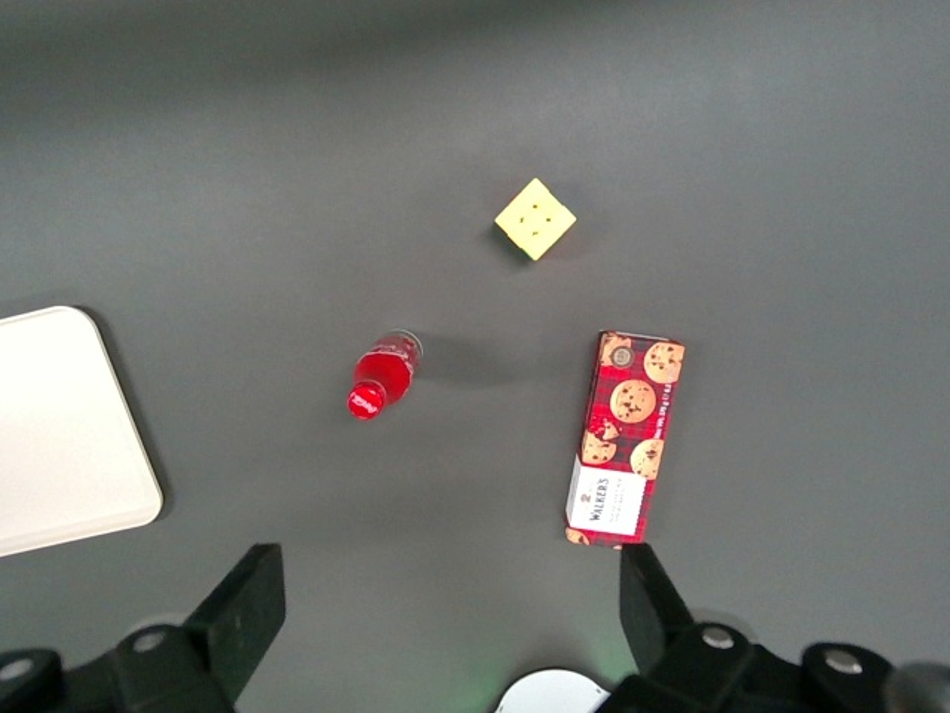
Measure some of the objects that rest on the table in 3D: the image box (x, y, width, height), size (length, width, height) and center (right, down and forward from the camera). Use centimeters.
red bottle: [347, 330, 75, 90], [4.5, 4.0, 18.6], [-7.8, 0.8, 54.0] cm

